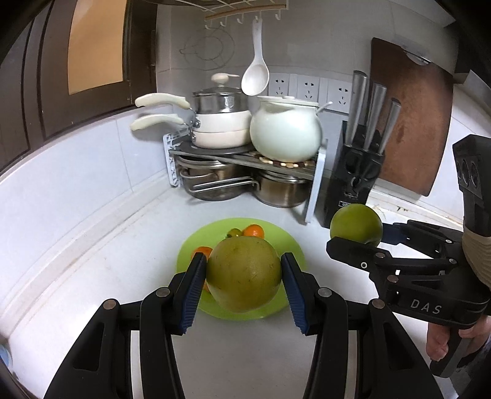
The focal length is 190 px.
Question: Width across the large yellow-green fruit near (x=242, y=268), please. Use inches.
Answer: 1.8 in

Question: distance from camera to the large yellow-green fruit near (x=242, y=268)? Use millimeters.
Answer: 101 mm

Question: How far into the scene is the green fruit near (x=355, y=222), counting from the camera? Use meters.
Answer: 0.129 m

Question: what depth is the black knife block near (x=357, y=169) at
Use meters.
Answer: 0.297 m

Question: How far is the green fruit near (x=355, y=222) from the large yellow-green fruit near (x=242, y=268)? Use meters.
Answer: 0.095 m

